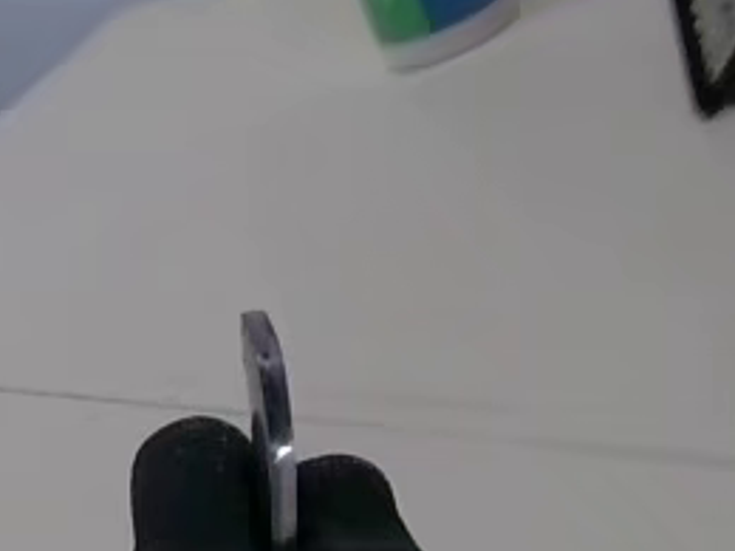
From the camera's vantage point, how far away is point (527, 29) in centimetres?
49.2

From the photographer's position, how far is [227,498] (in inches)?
3.20

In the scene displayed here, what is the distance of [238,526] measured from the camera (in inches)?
3.04

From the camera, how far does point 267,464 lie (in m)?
0.08

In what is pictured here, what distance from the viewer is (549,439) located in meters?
0.28

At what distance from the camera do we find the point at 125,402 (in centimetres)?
36.0

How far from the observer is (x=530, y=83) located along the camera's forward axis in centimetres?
44.5

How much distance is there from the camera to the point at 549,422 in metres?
0.28

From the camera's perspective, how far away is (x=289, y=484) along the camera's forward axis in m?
0.08
